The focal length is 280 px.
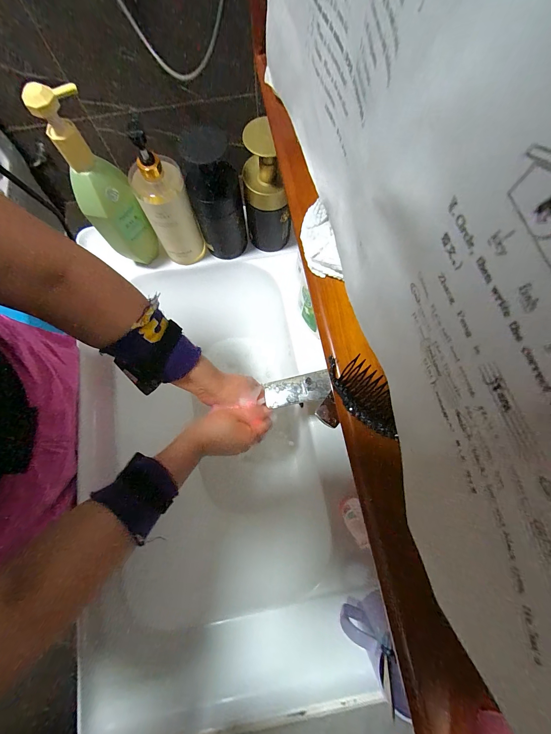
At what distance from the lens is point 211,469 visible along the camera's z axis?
0.602 metres

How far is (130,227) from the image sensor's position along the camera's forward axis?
459mm

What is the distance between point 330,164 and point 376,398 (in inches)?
5.67

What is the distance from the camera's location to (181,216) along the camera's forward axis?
1.539 ft

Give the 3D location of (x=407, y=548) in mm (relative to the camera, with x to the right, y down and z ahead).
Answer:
(95, 130, 204)

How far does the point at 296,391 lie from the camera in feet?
1.297

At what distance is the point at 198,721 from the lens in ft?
1.206

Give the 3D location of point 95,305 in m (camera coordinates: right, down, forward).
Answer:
(-0.198, -0.067, 0.313)

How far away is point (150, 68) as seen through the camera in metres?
1.035

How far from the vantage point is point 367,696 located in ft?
1.214

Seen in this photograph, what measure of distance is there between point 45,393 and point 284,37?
1.456ft

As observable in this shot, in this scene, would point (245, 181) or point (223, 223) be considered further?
point (223, 223)

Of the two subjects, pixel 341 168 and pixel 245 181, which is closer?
pixel 341 168

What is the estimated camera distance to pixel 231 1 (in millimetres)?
828

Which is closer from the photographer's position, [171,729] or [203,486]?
[171,729]

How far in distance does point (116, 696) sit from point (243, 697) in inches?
6.70

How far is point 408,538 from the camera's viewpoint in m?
0.205

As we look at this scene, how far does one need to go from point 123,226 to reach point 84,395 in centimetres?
29.0

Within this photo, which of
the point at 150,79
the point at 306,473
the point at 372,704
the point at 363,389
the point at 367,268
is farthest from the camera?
the point at 150,79

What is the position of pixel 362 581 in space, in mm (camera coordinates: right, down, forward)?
(131, 324, 428)

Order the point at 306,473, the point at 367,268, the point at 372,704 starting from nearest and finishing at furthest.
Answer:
1. the point at 367,268
2. the point at 372,704
3. the point at 306,473

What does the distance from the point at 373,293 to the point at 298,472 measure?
51.8 centimetres

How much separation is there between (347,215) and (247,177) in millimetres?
399
